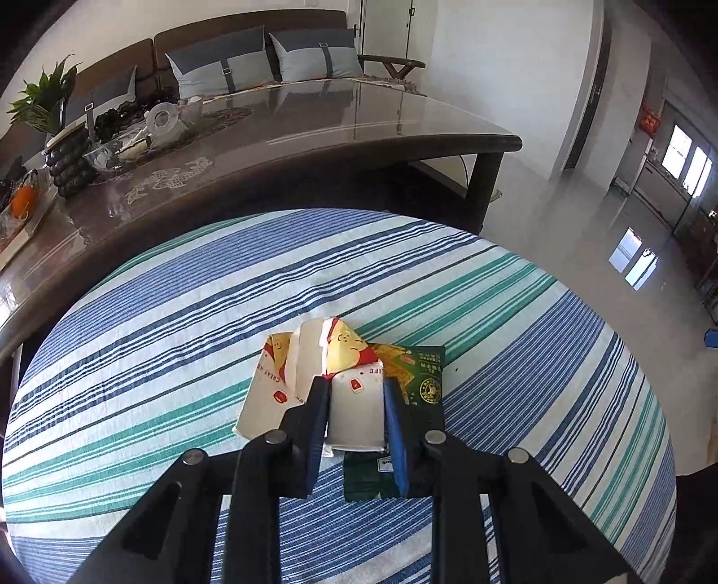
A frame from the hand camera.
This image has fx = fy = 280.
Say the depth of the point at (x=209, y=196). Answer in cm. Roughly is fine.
22 centimeters
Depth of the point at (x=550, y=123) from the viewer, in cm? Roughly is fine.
128 centimeters
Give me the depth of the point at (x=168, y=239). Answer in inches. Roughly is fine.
8 inches
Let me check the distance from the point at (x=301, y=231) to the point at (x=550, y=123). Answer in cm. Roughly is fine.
225 centimeters
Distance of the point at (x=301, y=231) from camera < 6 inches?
No
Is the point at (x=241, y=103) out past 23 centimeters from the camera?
Yes
